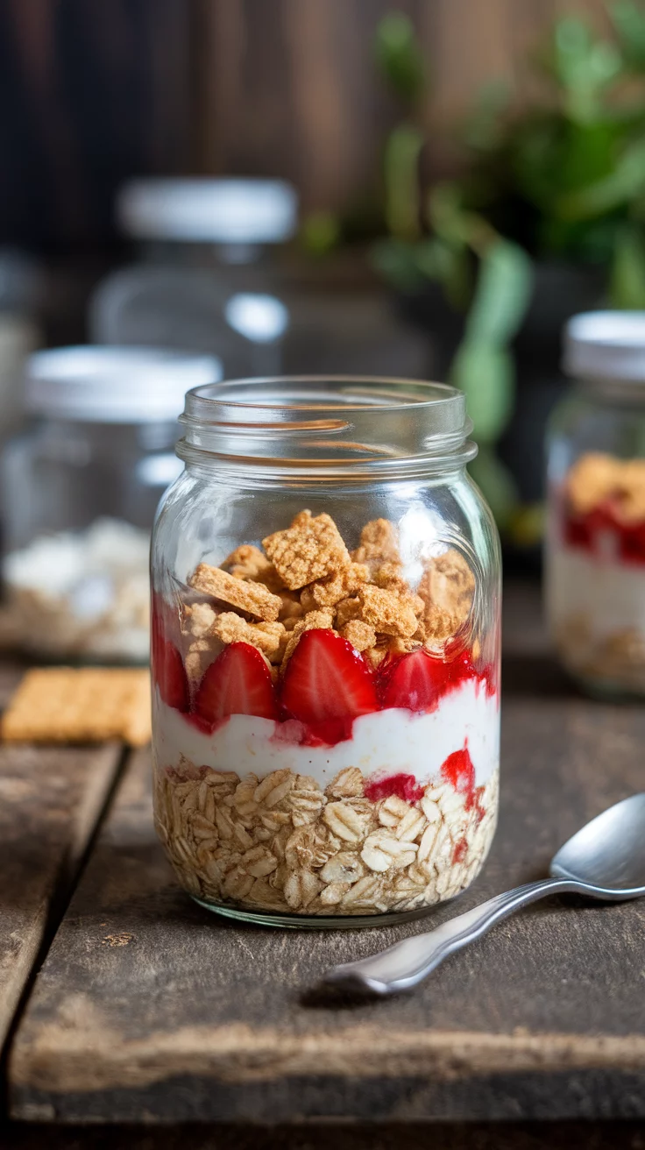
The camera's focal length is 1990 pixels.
How long would the crunchy cereal piece at <445, 596> be if I held it up to a ruler, in mm?
22
How long would the glass mason jar at <327, 653> be if I held it up to a ruler, in mm?
125
How long would the creamy white yogurt at <364, 748> be if I held it up to a ruler, in mm?
77
What is the distance between the creamy white yogurt at <364, 748> and the glass mason jar at <327, 653>, measured point to point, in mm?
24
